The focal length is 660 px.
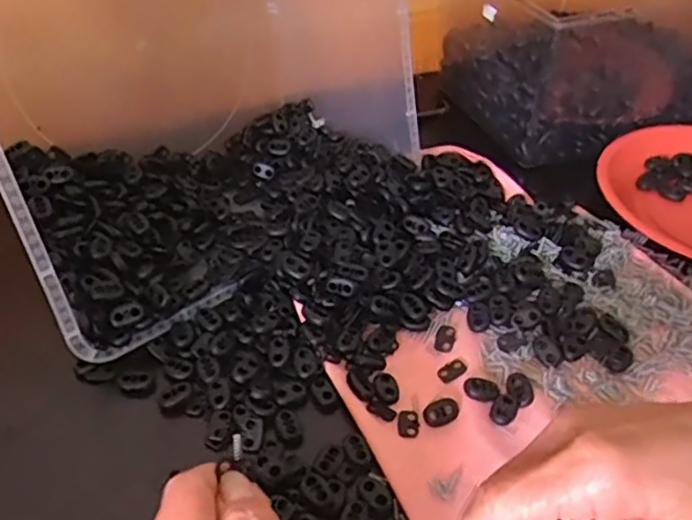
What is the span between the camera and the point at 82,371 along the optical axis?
1.371 feet

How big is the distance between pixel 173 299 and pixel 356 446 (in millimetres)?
154

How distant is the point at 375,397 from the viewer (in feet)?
1.323

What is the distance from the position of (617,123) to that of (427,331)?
30.7cm

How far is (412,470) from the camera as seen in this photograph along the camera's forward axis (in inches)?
14.50

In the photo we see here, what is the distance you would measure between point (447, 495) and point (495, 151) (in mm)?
368

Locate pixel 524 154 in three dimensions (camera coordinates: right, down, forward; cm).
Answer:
(15.9, -9.4, 58.5)

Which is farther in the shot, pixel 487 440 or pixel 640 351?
pixel 640 351

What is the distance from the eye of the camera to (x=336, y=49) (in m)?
0.569

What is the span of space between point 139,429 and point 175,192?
193 millimetres

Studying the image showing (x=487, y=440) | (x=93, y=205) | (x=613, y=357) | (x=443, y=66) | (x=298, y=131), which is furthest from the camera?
(x=443, y=66)

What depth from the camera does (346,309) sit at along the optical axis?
1.439ft

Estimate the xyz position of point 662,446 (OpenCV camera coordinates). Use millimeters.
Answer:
(112, 66, 235)

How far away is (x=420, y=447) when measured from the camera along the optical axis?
15.04 inches

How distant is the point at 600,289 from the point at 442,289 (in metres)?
0.119

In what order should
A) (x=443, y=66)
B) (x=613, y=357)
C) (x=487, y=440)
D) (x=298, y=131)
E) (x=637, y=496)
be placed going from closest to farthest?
(x=637, y=496) → (x=487, y=440) → (x=613, y=357) → (x=298, y=131) → (x=443, y=66)

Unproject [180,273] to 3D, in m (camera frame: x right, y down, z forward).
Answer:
(-0.117, 0.009, 0.465)

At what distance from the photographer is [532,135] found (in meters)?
0.569

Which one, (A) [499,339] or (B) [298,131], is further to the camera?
(B) [298,131]

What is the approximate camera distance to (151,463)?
0.378 m

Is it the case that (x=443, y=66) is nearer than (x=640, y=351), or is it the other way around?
(x=640, y=351)

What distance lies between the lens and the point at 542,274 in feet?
1.549

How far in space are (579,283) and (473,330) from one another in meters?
0.095
